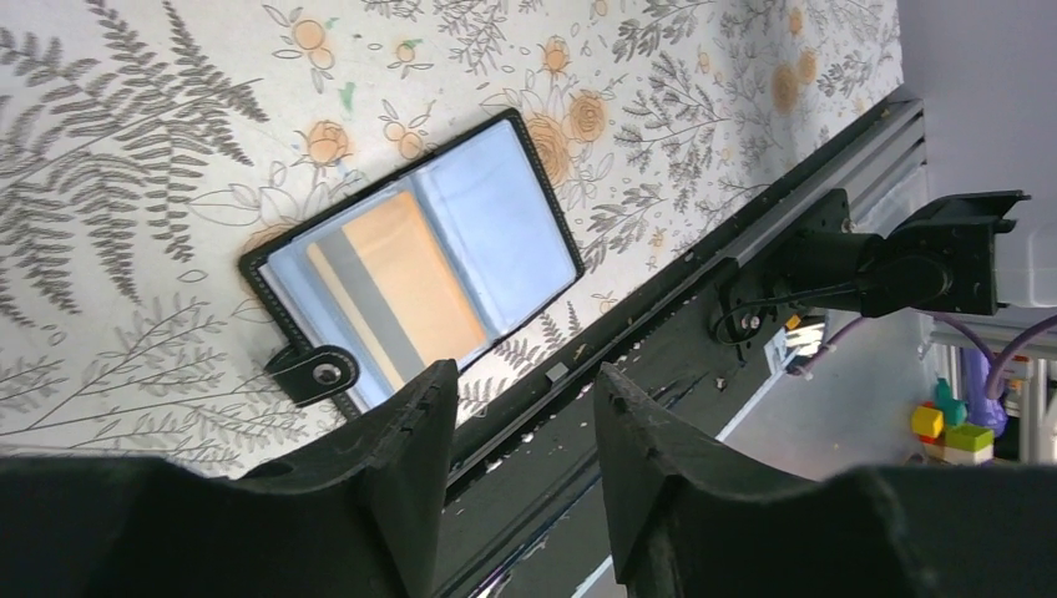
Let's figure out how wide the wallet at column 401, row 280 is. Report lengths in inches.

3.9

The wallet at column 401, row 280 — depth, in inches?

9.8

